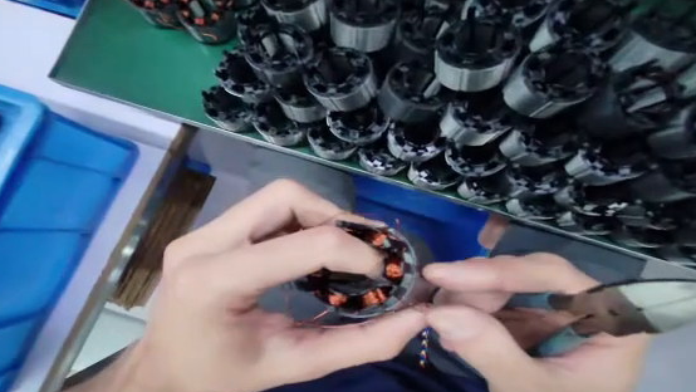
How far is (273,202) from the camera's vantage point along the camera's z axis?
6.33 inches

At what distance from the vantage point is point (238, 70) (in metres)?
0.34

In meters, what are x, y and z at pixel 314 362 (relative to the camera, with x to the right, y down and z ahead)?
(-0.013, 0.089, 0.148)

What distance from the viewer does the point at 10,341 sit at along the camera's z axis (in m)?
0.43

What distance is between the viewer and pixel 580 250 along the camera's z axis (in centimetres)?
45.9

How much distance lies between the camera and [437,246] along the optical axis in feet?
3.91

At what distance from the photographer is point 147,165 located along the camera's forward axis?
19.64 inches

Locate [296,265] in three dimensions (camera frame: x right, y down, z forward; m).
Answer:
(-0.019, 0.034, 0.139)

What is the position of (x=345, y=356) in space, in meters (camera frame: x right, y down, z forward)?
(-0.001, 0.085, 0.147)

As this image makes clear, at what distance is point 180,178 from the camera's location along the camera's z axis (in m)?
0.78

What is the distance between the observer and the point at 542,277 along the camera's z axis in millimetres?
143

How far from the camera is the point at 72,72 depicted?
406 millimetres
